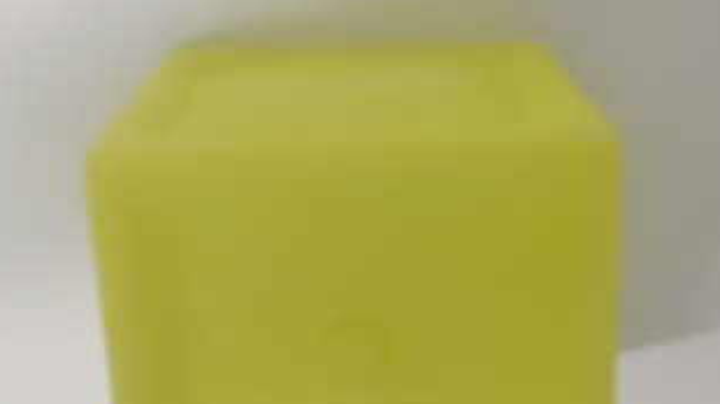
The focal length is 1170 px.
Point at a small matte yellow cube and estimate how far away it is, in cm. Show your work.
Pixel: (354, 242)
Edges: (104, 327), (613, 322)
Apparent size = sqrt((613 - 104)^2 + (327 - 322)^2) = 509 px
True size: about 5.1 cm
Distance from the camera = focal length * true size / apparent size = 1170 * 5.1 / 509 = 11.7 cm
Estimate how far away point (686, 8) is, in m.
0.161
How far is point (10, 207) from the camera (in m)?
0.171
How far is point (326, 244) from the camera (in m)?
0.114
